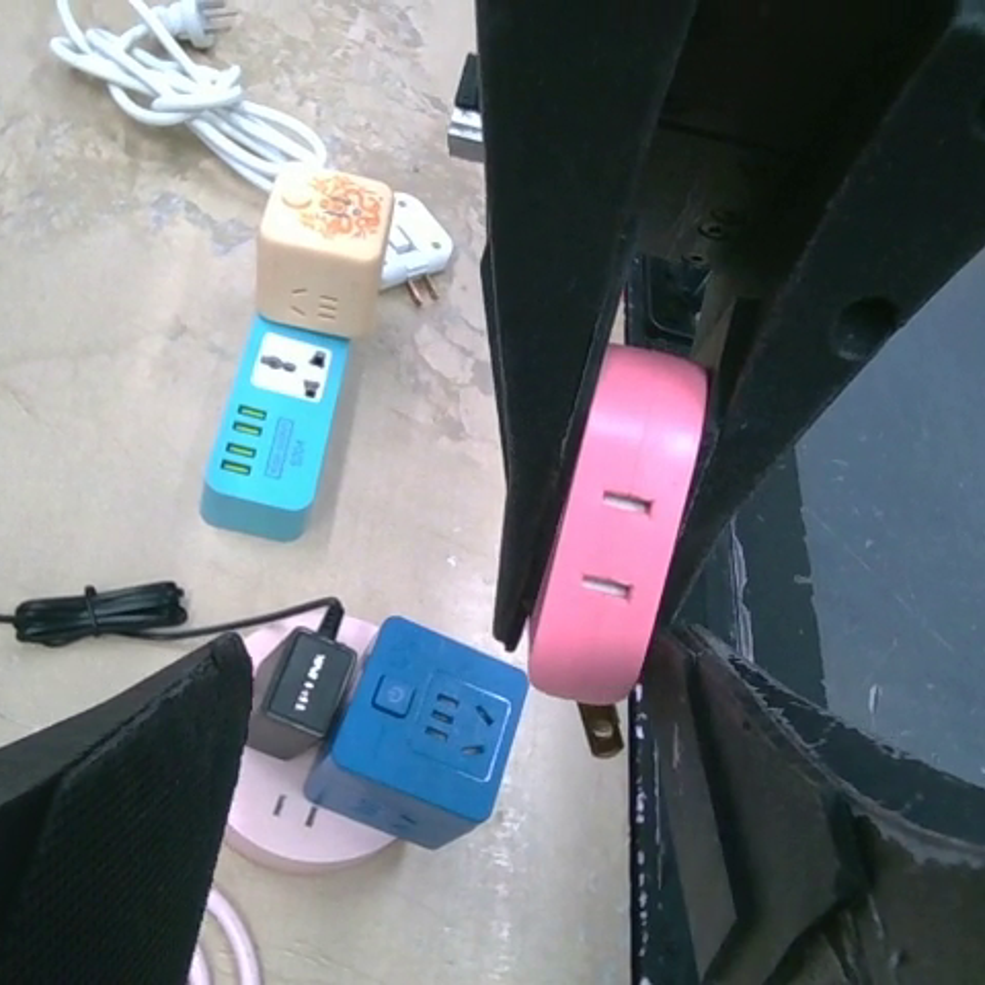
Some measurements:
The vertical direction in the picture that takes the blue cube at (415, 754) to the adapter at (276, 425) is up.
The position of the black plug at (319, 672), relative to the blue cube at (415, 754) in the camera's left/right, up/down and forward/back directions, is 3.5 centimeters to the left, 2.6 centimeters up and 1.2 centimeters forward.
